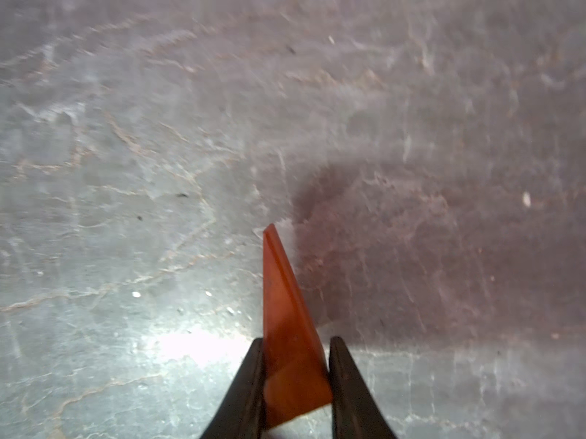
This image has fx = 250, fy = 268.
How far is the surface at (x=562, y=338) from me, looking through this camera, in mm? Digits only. 124
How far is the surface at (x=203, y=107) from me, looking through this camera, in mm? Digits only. 126
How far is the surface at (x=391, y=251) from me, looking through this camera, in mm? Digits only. 126
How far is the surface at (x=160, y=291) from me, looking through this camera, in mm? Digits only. 131
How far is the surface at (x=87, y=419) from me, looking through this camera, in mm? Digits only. 135
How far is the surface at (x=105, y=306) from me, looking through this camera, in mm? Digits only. 133
